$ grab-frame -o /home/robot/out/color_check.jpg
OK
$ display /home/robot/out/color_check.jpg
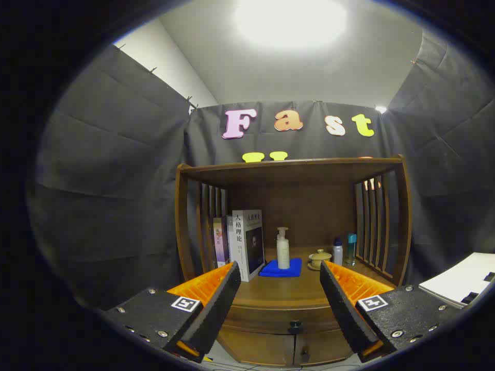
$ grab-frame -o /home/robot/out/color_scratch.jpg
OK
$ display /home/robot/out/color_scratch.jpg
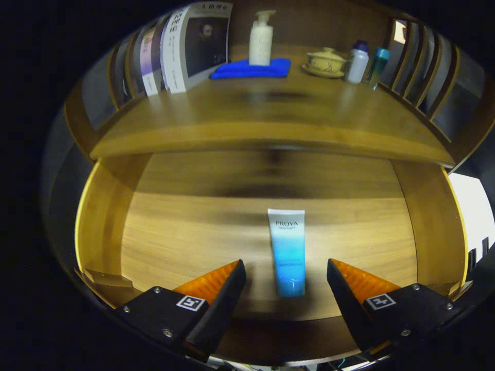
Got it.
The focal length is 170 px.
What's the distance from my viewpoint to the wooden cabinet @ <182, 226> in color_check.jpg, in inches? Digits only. 14.3
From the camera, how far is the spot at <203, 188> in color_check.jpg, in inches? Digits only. 20.2
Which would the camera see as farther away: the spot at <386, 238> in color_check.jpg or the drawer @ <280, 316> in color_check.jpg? spot at <386, 238> in color_check.jpg
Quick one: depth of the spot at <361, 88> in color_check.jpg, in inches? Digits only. 64.8
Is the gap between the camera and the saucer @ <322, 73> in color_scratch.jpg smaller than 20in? yes
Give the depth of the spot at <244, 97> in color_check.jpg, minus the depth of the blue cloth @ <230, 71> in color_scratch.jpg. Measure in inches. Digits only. 87.6
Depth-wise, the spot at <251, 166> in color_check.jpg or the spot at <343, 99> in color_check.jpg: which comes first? spot at <251, 166> in color_check.jpg
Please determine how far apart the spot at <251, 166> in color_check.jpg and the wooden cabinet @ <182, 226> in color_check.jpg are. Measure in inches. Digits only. 8.7
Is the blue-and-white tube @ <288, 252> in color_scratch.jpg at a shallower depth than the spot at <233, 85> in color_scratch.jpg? yes
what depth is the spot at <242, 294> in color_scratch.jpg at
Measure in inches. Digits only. 6.3
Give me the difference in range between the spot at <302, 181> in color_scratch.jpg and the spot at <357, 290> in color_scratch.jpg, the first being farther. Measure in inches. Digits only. 6.2
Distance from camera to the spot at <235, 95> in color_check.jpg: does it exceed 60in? yes
